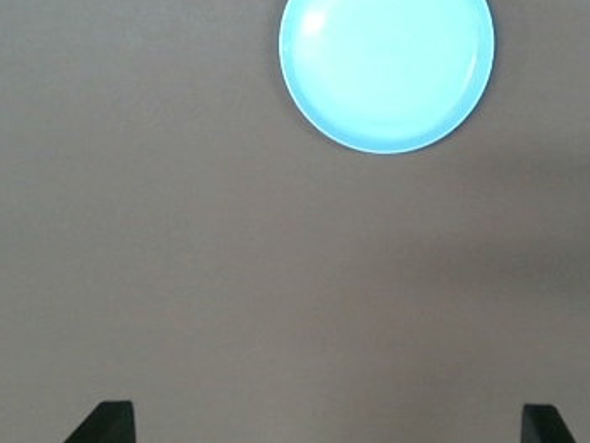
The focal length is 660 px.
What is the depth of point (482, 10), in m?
0.566
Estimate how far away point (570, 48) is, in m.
0.585
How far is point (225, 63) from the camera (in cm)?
58.9
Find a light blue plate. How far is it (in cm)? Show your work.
Position in the image: (387, 32)
Edges: (281, 43), (492, 43)
Apparent size = 492 - 281 = 211 px
Actual size ≈ 18.5 cm
Distance from the camera = focal length · actual size / apparent size = 660 · 18.5 / 211 = 57.9 cm
